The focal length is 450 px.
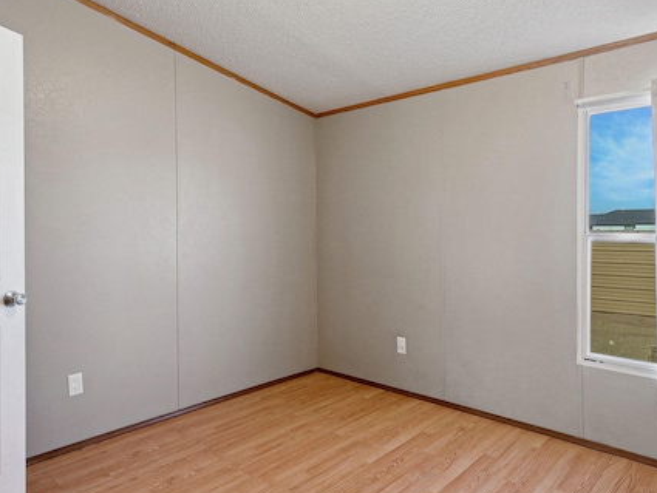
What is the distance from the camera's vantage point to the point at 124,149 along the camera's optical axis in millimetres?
2831

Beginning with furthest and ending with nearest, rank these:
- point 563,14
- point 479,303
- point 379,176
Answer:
point 379,176 → point 479,303 → point 563,14

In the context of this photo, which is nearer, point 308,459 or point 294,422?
point 308,459

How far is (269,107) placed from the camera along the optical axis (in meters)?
3.70

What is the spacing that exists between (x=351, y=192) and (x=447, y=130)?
0.99 meters

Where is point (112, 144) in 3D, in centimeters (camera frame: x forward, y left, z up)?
(278, 132, 63)

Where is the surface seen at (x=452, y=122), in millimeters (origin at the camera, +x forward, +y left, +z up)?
(3123, -879, 880)

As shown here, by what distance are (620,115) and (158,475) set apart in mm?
3207

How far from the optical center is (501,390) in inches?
116

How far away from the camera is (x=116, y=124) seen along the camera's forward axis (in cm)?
279

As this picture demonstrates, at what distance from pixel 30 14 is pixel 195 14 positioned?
86 cm

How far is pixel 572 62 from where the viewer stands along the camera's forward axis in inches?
101

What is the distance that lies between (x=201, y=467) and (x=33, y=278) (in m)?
1.35

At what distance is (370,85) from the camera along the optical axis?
3.32m

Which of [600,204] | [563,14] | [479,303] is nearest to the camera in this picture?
[563,14]

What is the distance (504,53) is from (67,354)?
3.10m

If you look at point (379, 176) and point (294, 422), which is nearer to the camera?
point (294, 422)

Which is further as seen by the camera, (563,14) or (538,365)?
(538,365)

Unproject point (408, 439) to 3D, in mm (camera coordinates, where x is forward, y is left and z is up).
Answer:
(2758, -488, -1157)

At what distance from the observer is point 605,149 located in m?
2.58

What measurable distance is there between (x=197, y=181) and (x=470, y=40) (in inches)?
79.5

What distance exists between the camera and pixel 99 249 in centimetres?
275

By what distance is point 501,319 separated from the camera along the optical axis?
294 cm
